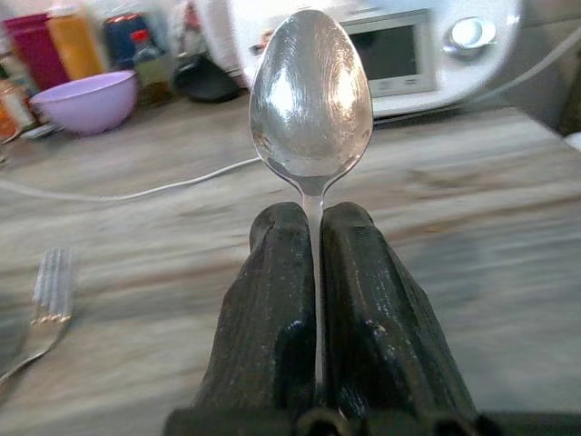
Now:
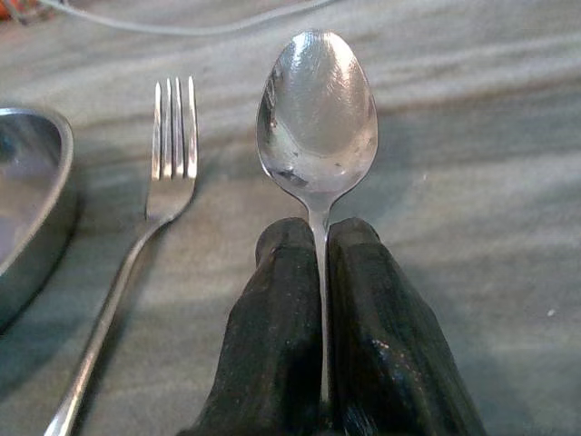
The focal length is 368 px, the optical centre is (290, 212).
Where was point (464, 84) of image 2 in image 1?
hidden
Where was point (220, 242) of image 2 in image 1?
[67, 374]
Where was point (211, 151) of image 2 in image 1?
[85, 298]
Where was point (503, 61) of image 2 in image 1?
hidden
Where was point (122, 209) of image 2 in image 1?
out of view
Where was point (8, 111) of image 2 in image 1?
out of view
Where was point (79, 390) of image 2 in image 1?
out of view
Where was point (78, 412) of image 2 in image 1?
out of view
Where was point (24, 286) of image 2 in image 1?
out of view
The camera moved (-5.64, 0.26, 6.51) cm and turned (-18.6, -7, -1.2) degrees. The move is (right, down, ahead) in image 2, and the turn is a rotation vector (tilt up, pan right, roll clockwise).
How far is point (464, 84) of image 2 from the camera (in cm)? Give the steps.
In image 1: hidden, so can't triangulate
Depth by eye ≈ 15.1 cm
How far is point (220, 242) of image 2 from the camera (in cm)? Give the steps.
In image 1: (67, 374)
Lens distortion: small
Corrected for the turn = (67, 374) rotated by (18.6, 7, 1.2) degrees = (137, 236)
Shift in x = 137 - 220 = -83 px
Pixels from centre = 137 - 290 = -153 px
Depth = (focal length * move right - pixels from centre * move ahead) / shift = (368 * (-5.64) - (-153) * 6.51) / (-83) = (-2075.52 - (-996.03)) / (-83) = -1079.49 / (-83) = 13.0 cm
